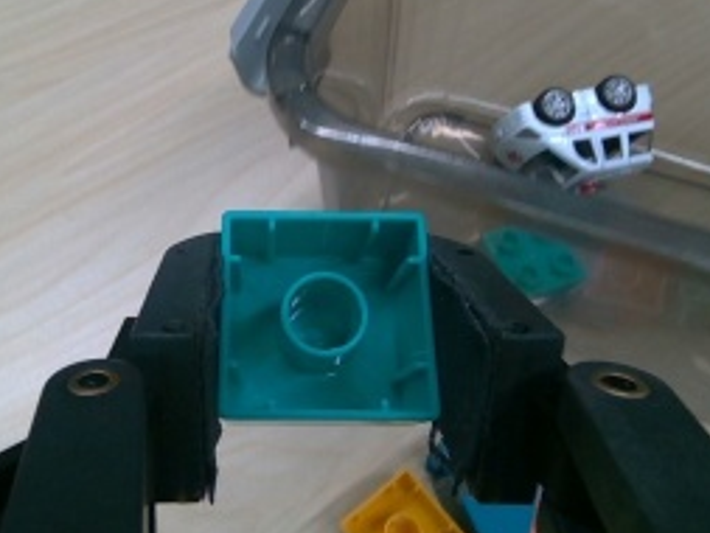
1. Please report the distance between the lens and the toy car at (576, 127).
It's 26.9 centimetres away.
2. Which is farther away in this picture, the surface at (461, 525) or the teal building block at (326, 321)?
The surface at (461, 525) is further away.
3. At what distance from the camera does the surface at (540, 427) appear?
The surface at (540, 427) sits about 8.0 centimetres away.
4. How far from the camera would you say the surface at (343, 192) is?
Around 19.3 centimetres.
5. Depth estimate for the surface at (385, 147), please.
It's 15.0 centimetres away.
